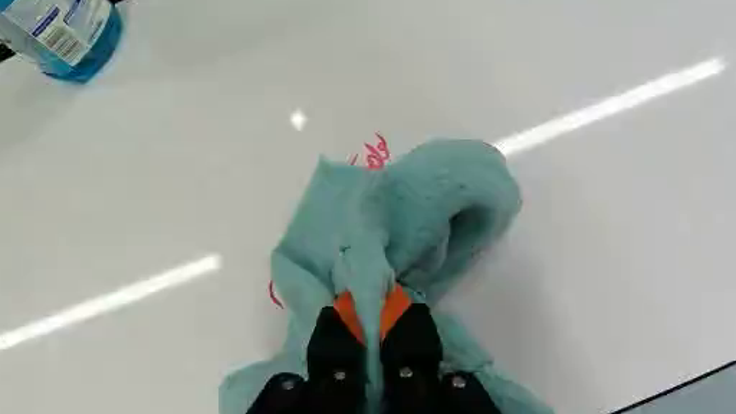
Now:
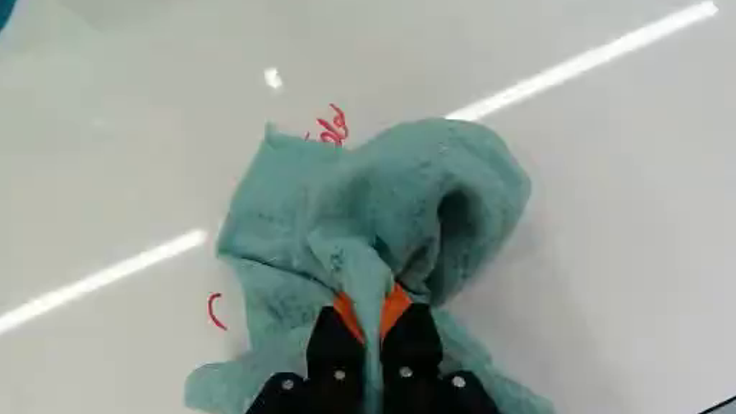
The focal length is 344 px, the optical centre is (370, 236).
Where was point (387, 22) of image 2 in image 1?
[426, 72]
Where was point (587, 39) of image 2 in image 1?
[592, 91]
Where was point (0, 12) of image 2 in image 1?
[105, 49]
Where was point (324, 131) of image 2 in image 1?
[369, 154]
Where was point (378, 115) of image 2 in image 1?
[417, 145]
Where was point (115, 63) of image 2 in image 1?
[201, 96]
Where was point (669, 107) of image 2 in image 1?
[662, 146]
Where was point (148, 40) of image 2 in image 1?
[230, 80]
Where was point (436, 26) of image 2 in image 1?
[466, 77]
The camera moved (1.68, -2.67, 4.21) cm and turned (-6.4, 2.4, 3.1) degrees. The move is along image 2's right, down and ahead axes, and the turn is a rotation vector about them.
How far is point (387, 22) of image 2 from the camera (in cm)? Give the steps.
Same point in image 1: (426, 72)
Lens distortion: small
With the camera's turn undone = (426, 72) rotated by (6.4, -2.4, -3.1) degrees = (404, 20)
Disparity in x = 404 - 387 = 17 px
Pixels from centre = 404 - 370 = 34 px
Depth = (focal length × move right - pixels from centre × move ahead) / disparity = (344 × 1.68 - 34 × 4.21) / 17 = (577.92 - 143.14) / 17 = 434.78 / 17 = 25.6 cm
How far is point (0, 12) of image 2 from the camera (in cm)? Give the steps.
Same point in image 1: (105, 49)
Lens distortion: too large to triangulate
Depth by eye ≈ 30.6 cm
